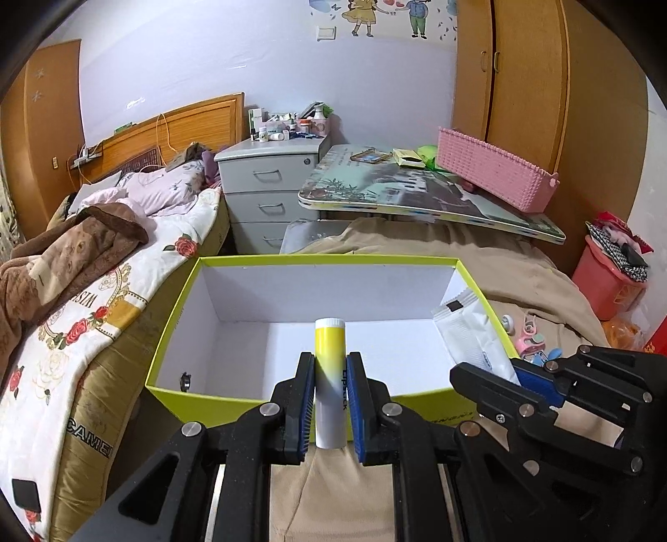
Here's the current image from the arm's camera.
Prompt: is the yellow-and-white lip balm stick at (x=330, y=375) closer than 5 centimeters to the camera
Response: No.

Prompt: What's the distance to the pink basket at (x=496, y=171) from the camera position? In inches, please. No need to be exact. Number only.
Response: 16

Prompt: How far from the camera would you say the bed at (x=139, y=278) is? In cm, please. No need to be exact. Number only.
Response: 55

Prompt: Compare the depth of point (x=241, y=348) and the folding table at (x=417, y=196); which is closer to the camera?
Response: point (x=241, y=348)

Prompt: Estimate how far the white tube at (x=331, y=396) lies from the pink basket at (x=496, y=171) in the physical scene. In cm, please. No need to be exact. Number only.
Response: 53

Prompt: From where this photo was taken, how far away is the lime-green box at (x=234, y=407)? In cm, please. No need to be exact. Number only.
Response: 14

